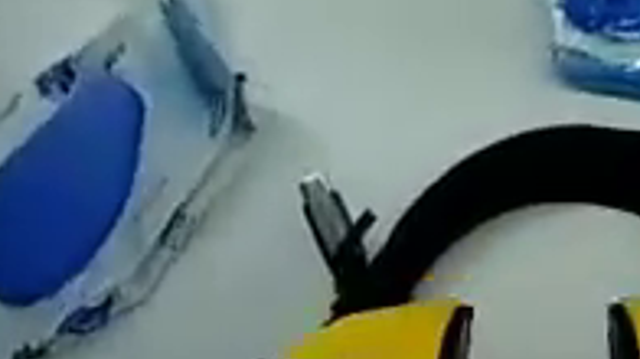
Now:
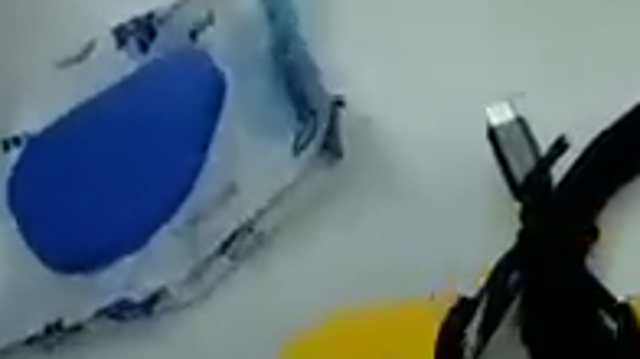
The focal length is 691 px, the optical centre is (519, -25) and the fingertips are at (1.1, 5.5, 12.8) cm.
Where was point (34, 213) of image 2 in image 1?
out of view
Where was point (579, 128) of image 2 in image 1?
[410, 190]
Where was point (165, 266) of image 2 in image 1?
[114, 267]
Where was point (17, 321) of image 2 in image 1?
out of view
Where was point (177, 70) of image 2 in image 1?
[98, 100]
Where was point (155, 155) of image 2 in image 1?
[87, 180]
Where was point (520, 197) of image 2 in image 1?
[334, 268]
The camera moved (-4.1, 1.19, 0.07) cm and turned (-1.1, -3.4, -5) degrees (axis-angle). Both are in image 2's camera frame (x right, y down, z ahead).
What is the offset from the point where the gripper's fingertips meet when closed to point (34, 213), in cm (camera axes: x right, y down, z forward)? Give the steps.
Same point in image 1: out of view, so can't triangulate
Estimated depth ≈ 20.1 cm
Right of the camera ≈ -18.2 cm
Down from the camera ≈ 9.0 cm
Offset = (right, down, depth) - fingertips = (-18.2, 9.0, 20.1) - (1.1, 5.5, 12.8) = (-19.3, 3.5, 7.3) cm
Would closing now pinch that exact spot? no
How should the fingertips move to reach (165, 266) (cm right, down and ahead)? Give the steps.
Same point in image 1: (114, 267)
Lens distortion: too large to triangulate
Estimated depth ≈ 17.9 cm
Right of the camera ≈ -10.9 cm
Down from the camera ≈ 9.0 cm
Offset = (right, down, depth) - fingertips = (-10.9, 9.0, 17.9) - (1.1, 5.5, 12.8) = (-12.0, 3.5, 5.1) cm
Would closing now pinch that exact spot? no
